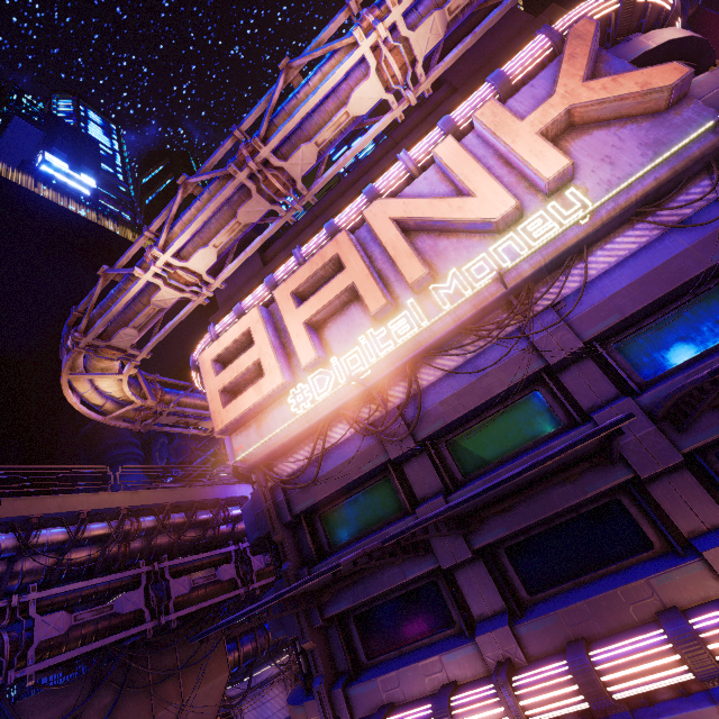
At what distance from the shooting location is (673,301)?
8.59 m

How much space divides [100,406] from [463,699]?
751 inches

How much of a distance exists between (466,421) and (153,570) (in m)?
16.0

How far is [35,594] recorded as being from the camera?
12.9 metres

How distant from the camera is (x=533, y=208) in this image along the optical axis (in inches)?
364

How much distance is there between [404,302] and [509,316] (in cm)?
286

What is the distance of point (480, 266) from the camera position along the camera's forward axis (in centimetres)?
958

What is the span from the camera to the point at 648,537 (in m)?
7.82

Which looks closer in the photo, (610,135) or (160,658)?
(610,135)

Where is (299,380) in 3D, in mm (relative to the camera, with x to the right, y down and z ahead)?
(-1970, 681, 11781)

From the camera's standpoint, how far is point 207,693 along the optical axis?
1858 cm

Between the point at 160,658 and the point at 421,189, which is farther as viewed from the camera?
the point at 160,658

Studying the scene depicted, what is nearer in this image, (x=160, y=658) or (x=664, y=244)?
(x=664, y=244)

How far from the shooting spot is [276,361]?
11625 millimetres

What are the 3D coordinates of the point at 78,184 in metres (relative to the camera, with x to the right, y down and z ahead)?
(-57.49, -35.69, 73.44)

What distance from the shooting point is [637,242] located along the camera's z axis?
28.2 feet

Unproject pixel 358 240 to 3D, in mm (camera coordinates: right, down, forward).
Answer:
(-19, -3943, 11961)

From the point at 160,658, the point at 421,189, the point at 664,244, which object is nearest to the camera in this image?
the point at 664,244

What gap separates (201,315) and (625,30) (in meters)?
77.6

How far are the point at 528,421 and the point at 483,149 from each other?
7.84 meters

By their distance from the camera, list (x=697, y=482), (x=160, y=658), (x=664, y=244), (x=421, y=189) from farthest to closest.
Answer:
(x=160, y=658), (x=421, y=189), (x=664, y=244), (x=697, y=482)

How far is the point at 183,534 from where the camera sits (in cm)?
1867

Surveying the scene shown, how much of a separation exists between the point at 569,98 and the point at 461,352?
6718 mm
